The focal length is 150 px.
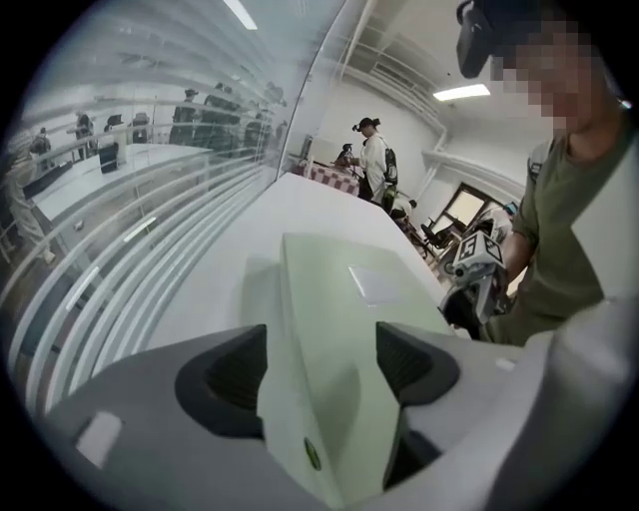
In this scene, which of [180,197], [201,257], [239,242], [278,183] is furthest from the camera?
[278,183]

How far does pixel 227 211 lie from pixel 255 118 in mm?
191

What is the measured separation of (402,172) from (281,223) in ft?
10.721

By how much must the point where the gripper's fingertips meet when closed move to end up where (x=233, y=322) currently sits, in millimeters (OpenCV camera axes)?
(-121, 41, 67)

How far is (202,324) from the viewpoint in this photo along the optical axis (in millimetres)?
160

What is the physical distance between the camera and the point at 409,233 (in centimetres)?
219.2

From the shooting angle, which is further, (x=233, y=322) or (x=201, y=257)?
(x=201, y=257)

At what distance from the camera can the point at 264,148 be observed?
1.087ft

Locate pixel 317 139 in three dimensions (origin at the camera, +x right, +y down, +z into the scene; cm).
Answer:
(-0.2, -96.9, 110.8)

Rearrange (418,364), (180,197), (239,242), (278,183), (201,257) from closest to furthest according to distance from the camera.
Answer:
(418,364) → (180,197) → (201,257) → (239,242) → (278,183)

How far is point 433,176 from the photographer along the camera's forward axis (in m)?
2.548

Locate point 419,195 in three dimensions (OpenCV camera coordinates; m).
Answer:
(2.227, -1.258, 2.800)

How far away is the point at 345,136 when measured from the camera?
227.4 cm

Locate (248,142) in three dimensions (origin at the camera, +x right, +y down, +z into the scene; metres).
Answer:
(-0.135, -0.217, 0.241)

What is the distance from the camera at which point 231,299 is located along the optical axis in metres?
0.201

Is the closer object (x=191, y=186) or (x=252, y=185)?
(x=191, y=186)

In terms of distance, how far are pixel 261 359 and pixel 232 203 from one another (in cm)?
30.9

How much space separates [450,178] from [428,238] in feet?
5.178

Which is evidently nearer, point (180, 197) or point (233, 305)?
point (180, 197)

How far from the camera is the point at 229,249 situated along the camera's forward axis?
0.270 metres

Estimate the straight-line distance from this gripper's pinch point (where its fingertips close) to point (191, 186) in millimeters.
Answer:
218

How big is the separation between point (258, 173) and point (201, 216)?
0.241 m

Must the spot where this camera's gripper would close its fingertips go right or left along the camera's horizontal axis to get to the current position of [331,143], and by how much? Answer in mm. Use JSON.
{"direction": "right", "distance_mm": 118}

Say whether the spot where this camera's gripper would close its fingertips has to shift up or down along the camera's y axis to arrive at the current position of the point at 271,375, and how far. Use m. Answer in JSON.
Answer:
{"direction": "down", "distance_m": 0.089}

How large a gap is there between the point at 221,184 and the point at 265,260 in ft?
0.517

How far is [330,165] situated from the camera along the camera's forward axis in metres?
1.252

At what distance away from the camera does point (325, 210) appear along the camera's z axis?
1.754ft
